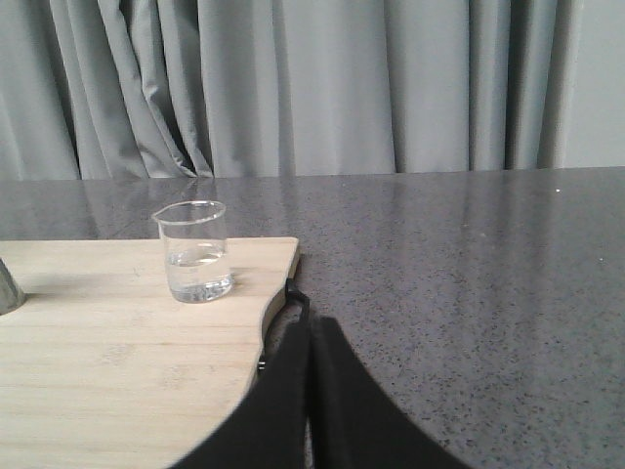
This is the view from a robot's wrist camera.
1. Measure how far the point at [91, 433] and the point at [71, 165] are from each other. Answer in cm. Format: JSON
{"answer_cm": 69.8}
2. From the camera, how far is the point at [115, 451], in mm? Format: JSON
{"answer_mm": 200}
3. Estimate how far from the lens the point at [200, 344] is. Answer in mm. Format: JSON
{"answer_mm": 278}
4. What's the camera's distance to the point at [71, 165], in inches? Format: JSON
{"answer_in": 31.7}
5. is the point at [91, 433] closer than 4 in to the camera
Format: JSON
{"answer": false}
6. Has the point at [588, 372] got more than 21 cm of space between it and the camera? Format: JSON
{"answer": true}
